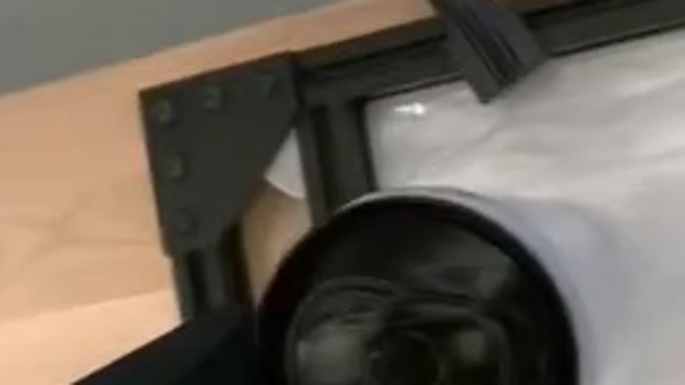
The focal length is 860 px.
> Please report the distance between the lens and pixel (x=204, y=267).
a: 0.098 meters
b: 0.307 meters
c: 0.173 meters
b
> Please report the distance between the lens and pixel (x=599, y=11).
a: 0.174 meters
b: 0.267 meters
b
> Please report the distance between the lens and pixel (x=412, y=83).
a: 0.089 meters
b: 0.515 meters
c: 0.159 meters
d: 0.286 meters
d
